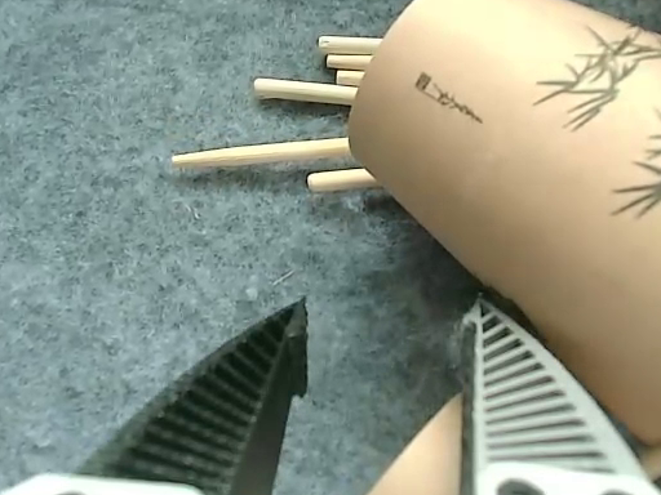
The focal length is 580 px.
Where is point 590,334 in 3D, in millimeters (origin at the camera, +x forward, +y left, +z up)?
(93, -41, -14)

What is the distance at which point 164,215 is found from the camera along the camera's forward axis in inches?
7.03

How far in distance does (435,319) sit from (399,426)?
0.030 meters

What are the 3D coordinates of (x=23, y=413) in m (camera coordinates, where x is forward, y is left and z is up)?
(0.172, 0.088, -0.048)

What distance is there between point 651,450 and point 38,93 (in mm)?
198

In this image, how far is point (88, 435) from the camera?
0.168m

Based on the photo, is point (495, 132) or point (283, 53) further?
point (283, 53)

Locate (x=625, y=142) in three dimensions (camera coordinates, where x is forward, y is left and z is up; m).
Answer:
(0.087, -0.044, 0.016)

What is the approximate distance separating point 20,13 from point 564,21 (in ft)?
0.614

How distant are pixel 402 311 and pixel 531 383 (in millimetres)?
70

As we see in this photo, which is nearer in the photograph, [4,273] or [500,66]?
[500,66]

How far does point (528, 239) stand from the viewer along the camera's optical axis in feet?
0.317

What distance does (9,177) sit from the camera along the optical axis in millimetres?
189

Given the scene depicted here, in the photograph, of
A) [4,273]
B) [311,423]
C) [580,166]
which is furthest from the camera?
[4,273]

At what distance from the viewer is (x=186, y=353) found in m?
0.168

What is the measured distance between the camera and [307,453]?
0.157 m

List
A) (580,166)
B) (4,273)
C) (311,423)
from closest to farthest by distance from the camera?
(580,166) → (311,423) → (4,273)

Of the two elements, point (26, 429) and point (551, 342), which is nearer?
point (551, 342)

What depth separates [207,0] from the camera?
0.193 m

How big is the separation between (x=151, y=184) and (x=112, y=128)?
0.97 inches

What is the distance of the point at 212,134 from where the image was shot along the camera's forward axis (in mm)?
182

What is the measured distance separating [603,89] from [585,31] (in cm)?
1.3

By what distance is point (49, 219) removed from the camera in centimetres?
18.4
